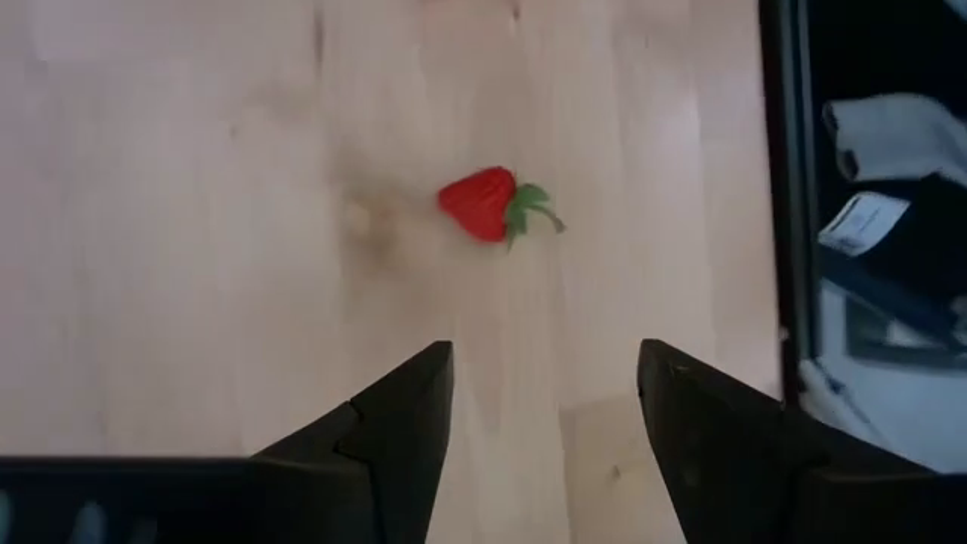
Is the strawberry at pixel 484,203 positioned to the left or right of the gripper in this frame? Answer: Left
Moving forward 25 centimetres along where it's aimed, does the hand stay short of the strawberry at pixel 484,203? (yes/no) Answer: No
